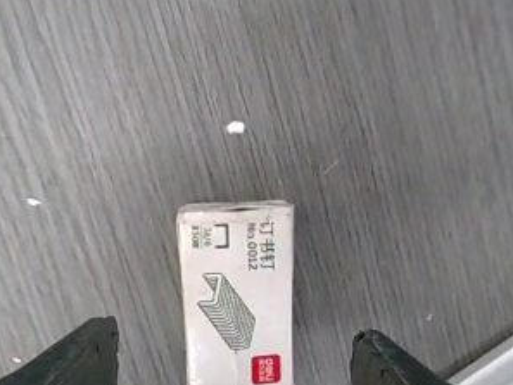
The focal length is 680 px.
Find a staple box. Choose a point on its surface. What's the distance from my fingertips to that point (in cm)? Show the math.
Where the fingertips would meet: pixel (231, 340), depth ≈ 14.9 cm
Staple box: pixel (235, 246), depth ≈ 18.3 cm
Forward = object depth − fingertip depth = 18.3 − 14.9 = 3.4 cm
Right of the fingertips ≈ 0.0 cm
Down from the fingertips ≈ -2.1 cm
Straight-line distance = √(forward² + right² + down²) = √(3.4² + 0.0² + (-2.1)²) = 4.0 cm
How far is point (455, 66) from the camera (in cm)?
18.9
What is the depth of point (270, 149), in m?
0.19
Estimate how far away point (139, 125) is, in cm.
19.1
